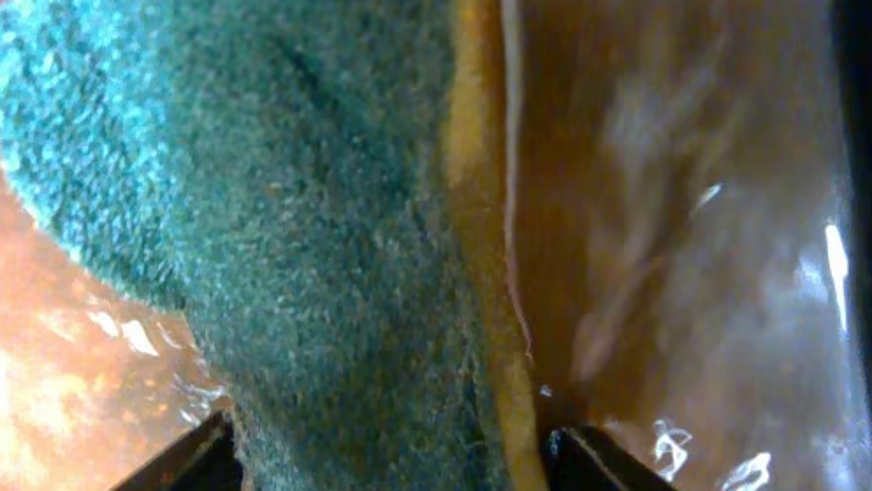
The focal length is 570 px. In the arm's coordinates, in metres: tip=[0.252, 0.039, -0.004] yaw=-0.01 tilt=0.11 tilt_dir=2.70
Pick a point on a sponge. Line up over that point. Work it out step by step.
Sponge: at (236, 83)
Going straight down, the gripper lands at: (392, 443)
Offset right in the image ≈ -0.018 m
Offset up in the image ≈ 0.060 m
Image right, in the arm's axes = (cos(yaw), sin(yaw)) = (cos(-0.01), sin(-0.01)) = (1.000, -0.010)
Image up, in the arm's axes = (-sin(yaw), cos(yaw)) = (0.010, 1.000)
Move = offset right · image right + offset up · image up = -0.018 · (1.000, -0.010) + 0.060 · (0.010, 1.000) = (-0.017, 0.060) m
Goal = tip + move = (0.252, 0.039) + (-0.017, 0.060) = (0.235, 0.099) m
Length of the move = √((-0.017)² + 0.060²) = 0.062 m
Lined up to begin with (within 0.02 m)? 0.062 ≥ 0.02, so no
